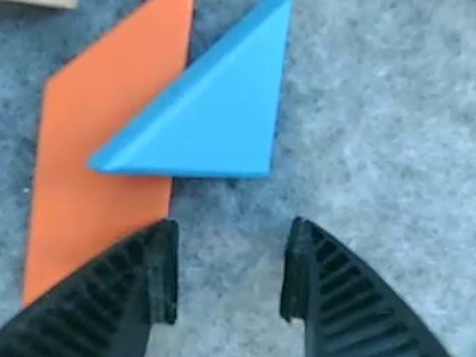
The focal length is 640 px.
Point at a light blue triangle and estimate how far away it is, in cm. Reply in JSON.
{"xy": [209, 107], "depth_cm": 11.0}
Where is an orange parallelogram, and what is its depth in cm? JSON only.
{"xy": [78, 129], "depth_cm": 11.6}
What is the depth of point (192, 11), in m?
0.116
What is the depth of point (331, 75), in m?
0.125
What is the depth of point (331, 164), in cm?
12.7
